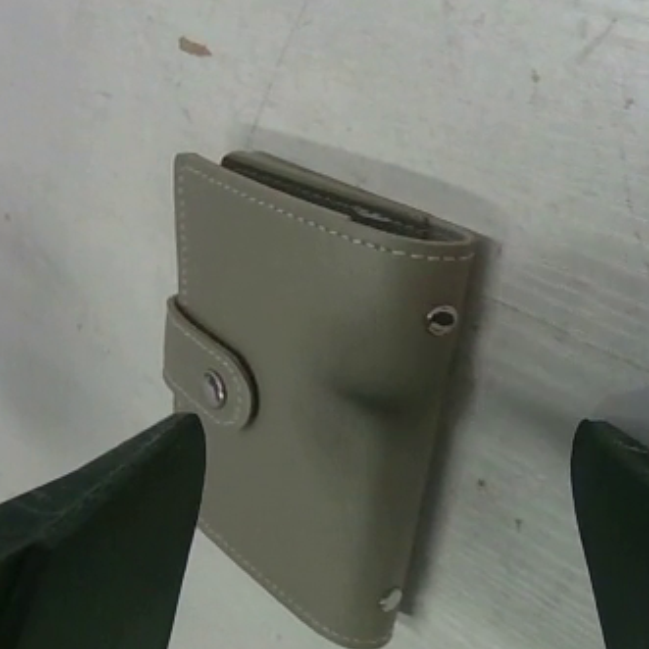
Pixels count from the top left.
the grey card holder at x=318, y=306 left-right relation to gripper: Left
